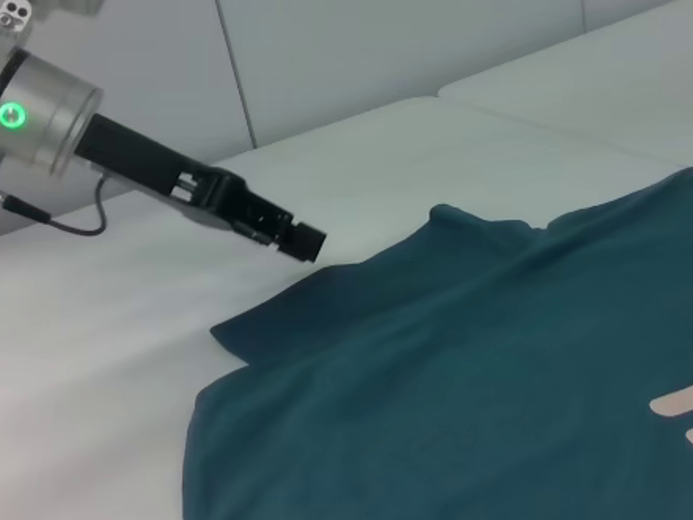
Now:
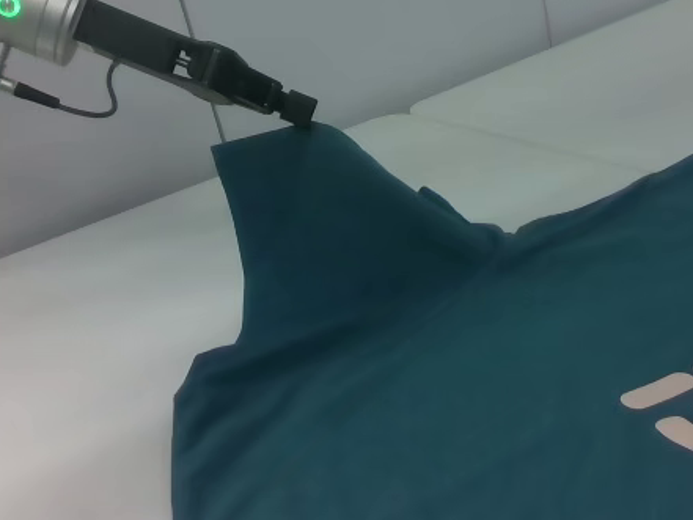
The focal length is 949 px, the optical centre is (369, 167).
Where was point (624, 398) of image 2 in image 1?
[654, 404]
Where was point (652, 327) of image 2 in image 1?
[685, 330]
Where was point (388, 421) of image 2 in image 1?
[407, 416]
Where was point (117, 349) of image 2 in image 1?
[133, 327]
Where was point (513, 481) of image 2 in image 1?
[535, 486]
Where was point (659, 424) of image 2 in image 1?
[689, 433]
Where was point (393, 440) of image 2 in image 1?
[412, 436]
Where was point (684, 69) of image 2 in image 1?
out of view
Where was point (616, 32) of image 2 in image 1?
[653, 20]
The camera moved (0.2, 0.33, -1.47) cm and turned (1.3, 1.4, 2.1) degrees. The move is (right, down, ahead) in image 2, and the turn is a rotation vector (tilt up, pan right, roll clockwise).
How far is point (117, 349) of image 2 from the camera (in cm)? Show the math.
Same point in image 1: (133, 327)
Lens distortion: small
Without the rotation = (133, 327) rotated by (-1.3, -1.4, -2.1) degrees = (114, 359)
Disparity in y = 359 − 349 = 10 px
Pixels from centre = 359 − 167 = 192 px
Depth = (focal length × move down − pixels from centre × move ahead) / disparity = (949 × 0.33 − 192 × (-1.47)) / 10 = (313.17 − (-282.24)) / 10 = 595.41 / 10 = 59.5 cm
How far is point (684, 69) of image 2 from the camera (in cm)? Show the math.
Same point in image 1: out of view, so can't triangulate
Depth by eye ≈ 85.5 cm
